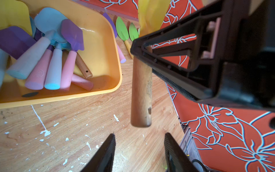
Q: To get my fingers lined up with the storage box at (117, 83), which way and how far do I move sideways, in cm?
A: 6.4 to the left
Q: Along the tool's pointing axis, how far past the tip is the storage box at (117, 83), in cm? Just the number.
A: 19.6
